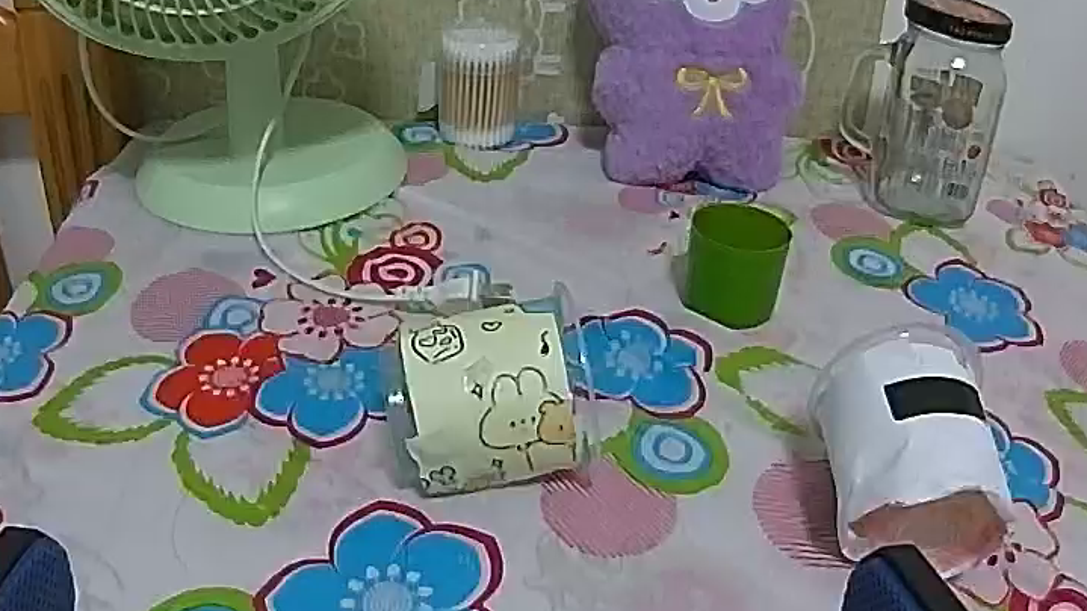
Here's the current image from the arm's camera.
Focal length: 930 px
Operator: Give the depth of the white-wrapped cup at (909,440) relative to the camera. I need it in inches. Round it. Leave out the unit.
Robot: 12
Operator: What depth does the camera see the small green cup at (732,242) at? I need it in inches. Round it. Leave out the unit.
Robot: 19
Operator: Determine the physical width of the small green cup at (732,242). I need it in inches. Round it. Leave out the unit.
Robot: 2
